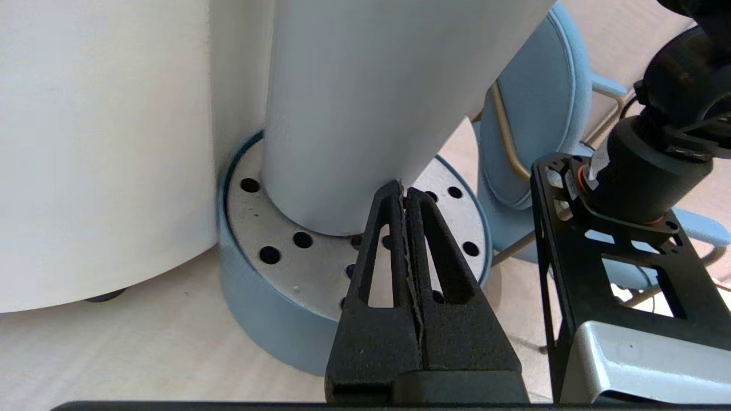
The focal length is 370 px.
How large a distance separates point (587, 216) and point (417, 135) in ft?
1.047

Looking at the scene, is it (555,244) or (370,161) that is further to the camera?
(555,244)

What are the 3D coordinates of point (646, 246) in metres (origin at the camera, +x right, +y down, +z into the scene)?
(0.275, 0.036, 0.363)

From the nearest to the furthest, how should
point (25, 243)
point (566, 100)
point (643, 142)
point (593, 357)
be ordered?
point (25, 243)
point (593, 357)
point (643, 142)
point (566, 100)

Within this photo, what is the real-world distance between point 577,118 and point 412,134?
0.566 meters

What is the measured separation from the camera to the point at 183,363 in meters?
0.148

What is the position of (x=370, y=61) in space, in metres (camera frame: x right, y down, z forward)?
(0.001, -0.037, 0.092)

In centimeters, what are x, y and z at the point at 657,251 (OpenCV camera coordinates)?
(28.6, 4.1, 36.3)

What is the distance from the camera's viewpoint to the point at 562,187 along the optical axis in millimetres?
401

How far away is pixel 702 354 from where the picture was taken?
27.6 centimetres

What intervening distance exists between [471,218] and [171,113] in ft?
0.429

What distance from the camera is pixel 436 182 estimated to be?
0.619 feet

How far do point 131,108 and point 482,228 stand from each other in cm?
14.4

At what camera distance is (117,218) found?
0.125 metres

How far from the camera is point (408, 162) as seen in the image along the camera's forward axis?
121mm

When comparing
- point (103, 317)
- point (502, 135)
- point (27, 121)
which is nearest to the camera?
point (27, 121)

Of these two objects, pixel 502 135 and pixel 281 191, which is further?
pixel 502 135

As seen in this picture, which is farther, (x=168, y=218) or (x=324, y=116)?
(x=168, y=218)

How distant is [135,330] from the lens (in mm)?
151

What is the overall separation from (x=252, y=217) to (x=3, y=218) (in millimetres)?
72

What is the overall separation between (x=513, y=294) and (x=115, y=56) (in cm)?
130.2

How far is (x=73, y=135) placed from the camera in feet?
0.314

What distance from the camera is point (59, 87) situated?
86 mm
